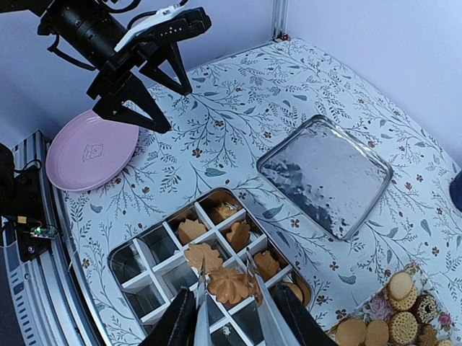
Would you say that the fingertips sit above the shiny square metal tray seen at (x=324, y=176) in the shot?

no

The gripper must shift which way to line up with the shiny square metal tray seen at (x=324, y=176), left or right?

right

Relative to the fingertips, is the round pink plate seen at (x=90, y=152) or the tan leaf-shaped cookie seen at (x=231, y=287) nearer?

tan leaf-shaped cookie

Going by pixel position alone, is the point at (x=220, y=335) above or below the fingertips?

below

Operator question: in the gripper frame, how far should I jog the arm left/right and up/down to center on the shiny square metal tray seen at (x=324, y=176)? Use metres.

0.15 to the right, 0.08 down

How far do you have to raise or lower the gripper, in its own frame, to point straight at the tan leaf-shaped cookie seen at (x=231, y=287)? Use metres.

0.12 down

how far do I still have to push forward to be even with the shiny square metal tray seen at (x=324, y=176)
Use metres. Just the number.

0.27

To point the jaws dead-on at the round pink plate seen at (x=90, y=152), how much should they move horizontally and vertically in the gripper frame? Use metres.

0.27 to the left, 0.05 down

